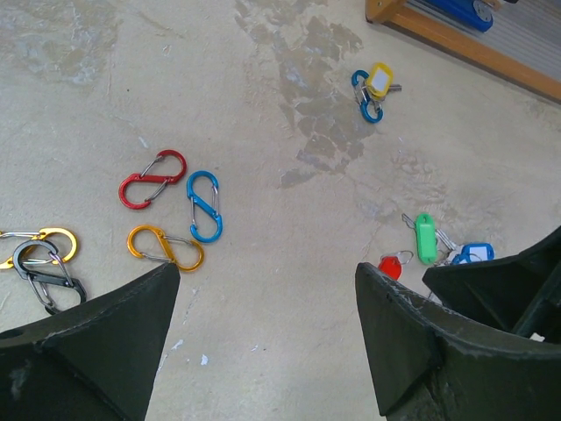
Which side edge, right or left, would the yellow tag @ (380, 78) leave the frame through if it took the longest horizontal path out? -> left
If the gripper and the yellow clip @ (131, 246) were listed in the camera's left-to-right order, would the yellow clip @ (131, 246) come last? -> no
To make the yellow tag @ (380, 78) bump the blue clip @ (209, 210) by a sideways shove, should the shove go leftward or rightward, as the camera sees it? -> leftward
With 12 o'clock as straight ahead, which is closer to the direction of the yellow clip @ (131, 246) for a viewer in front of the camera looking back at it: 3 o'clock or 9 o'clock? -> 3 o'clock
